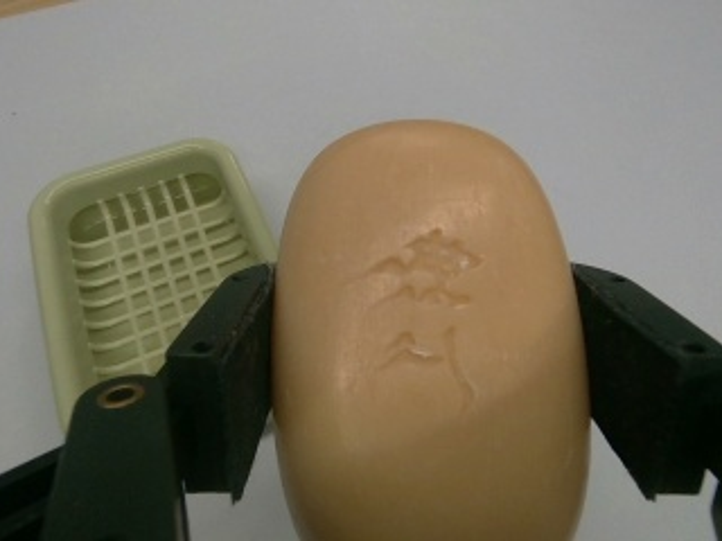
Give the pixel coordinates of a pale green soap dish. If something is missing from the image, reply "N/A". (145,264)
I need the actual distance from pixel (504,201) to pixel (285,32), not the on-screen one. About 266 millimetres
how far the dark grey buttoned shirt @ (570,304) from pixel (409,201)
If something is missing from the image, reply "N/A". N/A
